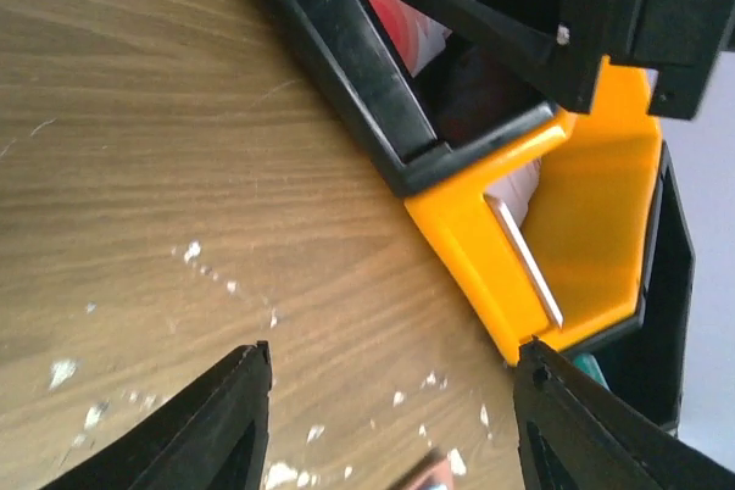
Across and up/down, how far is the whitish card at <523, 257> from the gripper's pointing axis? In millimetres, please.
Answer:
Right 59mm, then down 41mm.
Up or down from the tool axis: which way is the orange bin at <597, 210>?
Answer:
Down.
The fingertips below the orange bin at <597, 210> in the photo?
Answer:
Yes.
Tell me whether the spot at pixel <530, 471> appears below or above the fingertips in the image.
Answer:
Below.
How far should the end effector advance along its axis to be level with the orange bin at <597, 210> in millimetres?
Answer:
182mm.
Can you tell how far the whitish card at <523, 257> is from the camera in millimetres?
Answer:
211mm.
